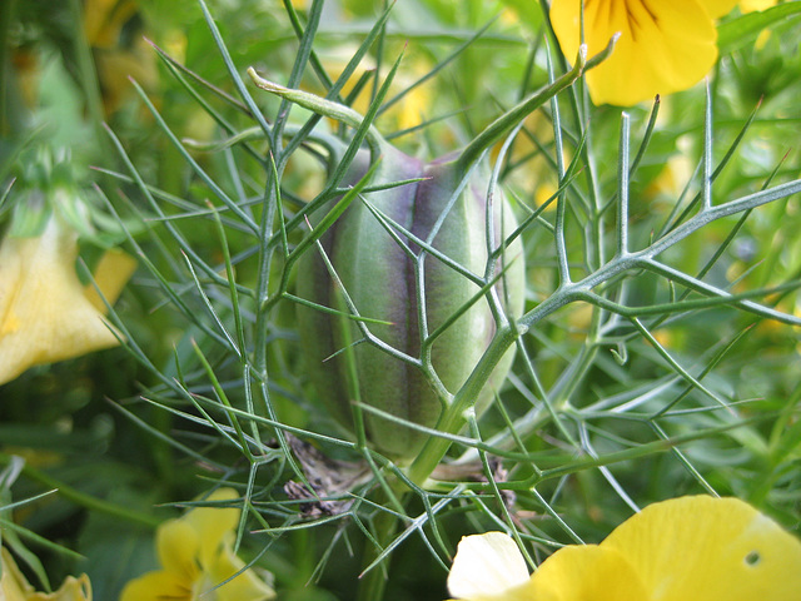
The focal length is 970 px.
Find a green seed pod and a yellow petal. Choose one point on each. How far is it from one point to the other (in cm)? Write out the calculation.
Green seed pod: at (411, 282), depth ≈ 8.2 cm
Yellow petal: at (213, 525), depth ≈ 9.8 cm
Difference across the image ≈ 3.1 cm
Depth difference = 9.8 - 8.2 = 1.6 cm
Straight-line distance = √(difference across the image² + depth difference²) = √(3.1² + 1.6²) = 3.5 cm
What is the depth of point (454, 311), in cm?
8.3
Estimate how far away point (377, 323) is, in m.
0.081
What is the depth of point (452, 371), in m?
0.083
